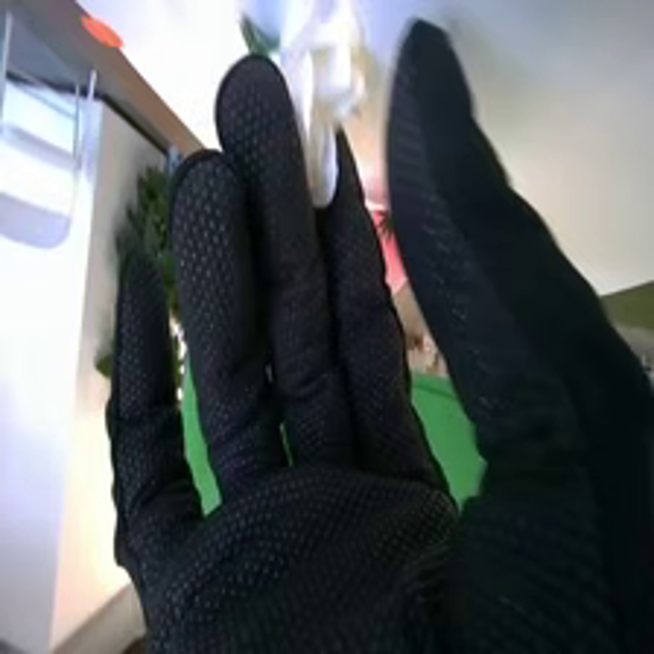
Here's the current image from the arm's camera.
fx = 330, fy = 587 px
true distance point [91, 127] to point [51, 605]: 7 ft
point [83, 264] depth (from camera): 8 ft
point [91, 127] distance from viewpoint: 8 ft
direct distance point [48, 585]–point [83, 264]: 4 ft
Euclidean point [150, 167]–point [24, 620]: 7 ft
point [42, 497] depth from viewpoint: 8 ft
